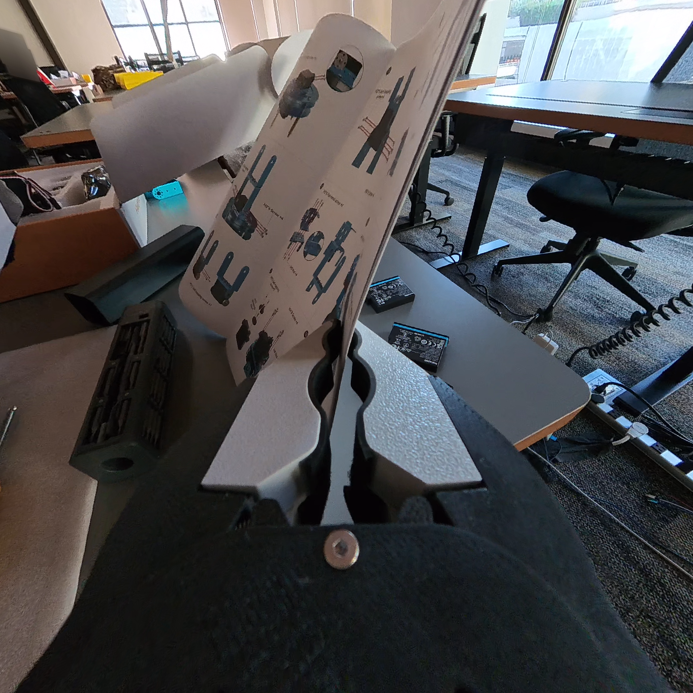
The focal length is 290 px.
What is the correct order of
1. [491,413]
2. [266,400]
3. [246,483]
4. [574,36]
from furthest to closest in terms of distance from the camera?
[574,36] → [491,413] → [266,400] → [246,483]

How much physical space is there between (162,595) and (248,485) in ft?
0.07

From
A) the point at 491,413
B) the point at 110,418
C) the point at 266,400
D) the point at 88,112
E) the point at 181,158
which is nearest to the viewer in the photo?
the point at 266,400

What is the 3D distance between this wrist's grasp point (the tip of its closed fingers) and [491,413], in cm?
15.9

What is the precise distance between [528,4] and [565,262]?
3047 millimetres

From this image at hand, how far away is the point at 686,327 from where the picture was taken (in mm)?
1238

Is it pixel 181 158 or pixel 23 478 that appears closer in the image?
pixel 23 478

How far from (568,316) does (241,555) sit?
1653mm

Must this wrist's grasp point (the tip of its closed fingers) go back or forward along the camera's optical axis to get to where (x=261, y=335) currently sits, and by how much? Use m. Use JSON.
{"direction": "forward", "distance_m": 0.075}

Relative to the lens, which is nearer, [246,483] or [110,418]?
[246,483]

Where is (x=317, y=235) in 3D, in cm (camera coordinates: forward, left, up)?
(17.5, 1.7, 6.7)

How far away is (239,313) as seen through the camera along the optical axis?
0.905 feet

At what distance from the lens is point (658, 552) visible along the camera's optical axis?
2.352 ft

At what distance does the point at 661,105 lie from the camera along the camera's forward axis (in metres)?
0.75

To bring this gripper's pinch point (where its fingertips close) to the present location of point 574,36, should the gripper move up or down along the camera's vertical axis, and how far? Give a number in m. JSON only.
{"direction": "up", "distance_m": 2.561}

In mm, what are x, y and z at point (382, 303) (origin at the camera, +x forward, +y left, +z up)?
(328, -40, 49)

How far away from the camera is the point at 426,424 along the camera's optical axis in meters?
0.08

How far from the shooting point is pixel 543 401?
240mm

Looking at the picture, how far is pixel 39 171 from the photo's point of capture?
0.54m

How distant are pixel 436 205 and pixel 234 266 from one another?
2.41 metres

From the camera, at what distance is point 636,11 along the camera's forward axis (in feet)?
6.80

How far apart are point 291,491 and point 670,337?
177.0cm

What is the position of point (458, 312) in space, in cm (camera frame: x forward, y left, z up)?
(32.5, -12.5, 3.8)

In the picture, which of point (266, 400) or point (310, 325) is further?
point (310, 325)

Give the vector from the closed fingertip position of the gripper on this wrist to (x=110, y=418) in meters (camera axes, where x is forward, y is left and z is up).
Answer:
(0.049, 0.162, -0.063)

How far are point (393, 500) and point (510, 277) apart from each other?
1.78 m

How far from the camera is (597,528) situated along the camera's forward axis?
762 mm
